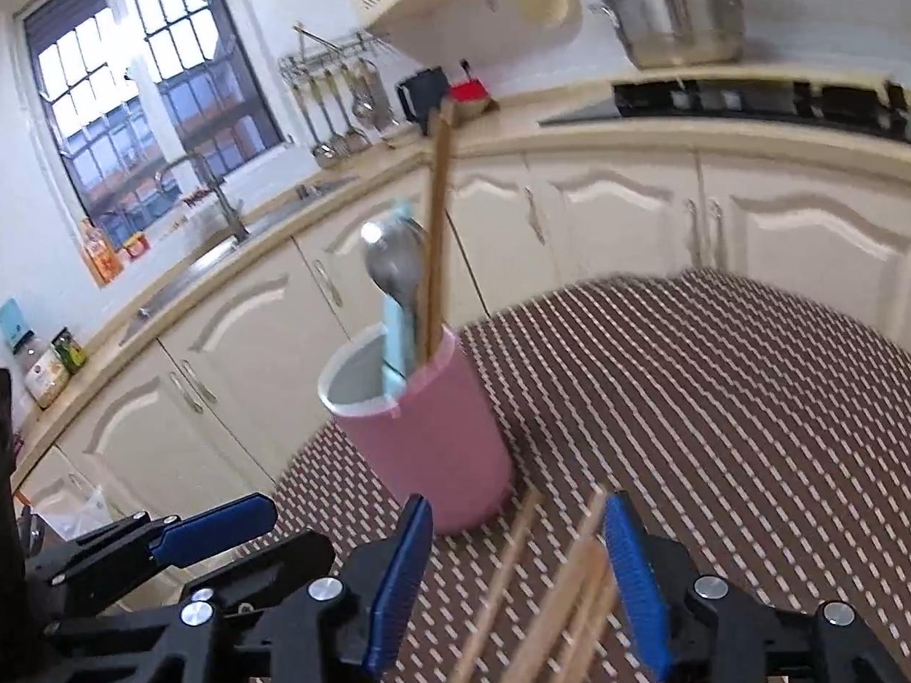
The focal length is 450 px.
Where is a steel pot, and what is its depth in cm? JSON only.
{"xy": [663, 17], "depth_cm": 59.1}
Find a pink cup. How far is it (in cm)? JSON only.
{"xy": [432, 441], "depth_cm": 22.3}
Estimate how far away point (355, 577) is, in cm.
8.3
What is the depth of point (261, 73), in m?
1.098
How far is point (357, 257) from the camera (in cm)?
108.2
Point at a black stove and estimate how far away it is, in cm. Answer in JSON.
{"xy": [849, 109], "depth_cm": 48.8}
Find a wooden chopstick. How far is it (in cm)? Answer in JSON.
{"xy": [525, 520], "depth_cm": 25.8}
